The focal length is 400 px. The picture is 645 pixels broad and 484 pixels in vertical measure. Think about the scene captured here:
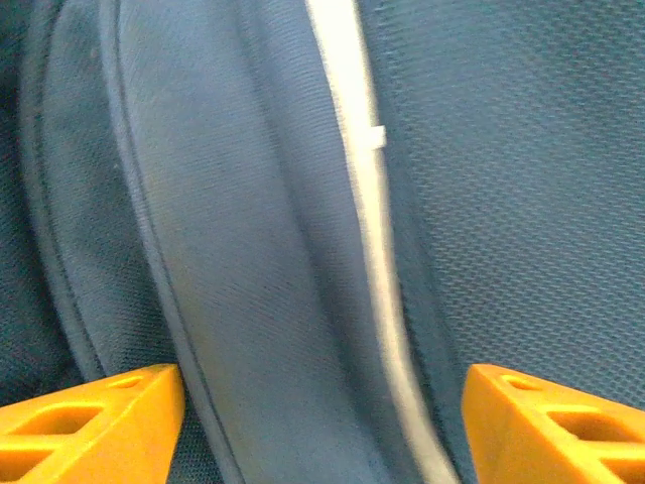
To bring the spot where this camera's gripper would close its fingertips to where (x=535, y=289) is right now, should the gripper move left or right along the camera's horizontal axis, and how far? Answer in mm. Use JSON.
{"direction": "right", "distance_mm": 52}

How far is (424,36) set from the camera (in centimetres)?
9.1

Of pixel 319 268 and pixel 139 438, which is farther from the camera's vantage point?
pixel 319 268

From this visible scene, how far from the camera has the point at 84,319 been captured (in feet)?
0.340

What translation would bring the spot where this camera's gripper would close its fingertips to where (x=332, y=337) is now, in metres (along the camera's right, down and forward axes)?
(0.003, -0.007, 0.014)

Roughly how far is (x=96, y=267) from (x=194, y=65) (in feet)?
0.190

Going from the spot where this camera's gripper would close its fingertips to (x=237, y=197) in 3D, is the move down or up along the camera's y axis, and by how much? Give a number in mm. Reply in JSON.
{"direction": "up", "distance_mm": 44}

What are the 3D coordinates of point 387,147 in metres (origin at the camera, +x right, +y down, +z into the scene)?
(0.016, -0.022, 0.095)

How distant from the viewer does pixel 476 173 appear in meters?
0.095

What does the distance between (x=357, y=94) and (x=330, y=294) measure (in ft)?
0.165

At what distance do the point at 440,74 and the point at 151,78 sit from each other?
70 millimetres

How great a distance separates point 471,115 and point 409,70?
18 millimetres

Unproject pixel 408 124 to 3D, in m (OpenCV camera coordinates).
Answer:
(0.021, -0.027, 0.094)

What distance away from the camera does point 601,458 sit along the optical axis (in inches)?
2.27

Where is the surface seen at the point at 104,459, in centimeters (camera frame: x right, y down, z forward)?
(-3.5, 3.5, 6.3)

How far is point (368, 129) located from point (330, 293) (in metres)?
0.043

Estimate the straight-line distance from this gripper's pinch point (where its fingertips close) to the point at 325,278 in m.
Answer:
0.026

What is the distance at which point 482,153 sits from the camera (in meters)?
0.094

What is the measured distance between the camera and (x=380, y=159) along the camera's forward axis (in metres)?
0.094

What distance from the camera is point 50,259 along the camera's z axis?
0.104 metres

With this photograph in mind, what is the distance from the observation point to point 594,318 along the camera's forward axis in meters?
0.097

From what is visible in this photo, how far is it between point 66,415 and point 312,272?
0.060 meters

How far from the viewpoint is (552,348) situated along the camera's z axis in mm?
98

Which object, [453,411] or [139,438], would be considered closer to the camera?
[139,438]
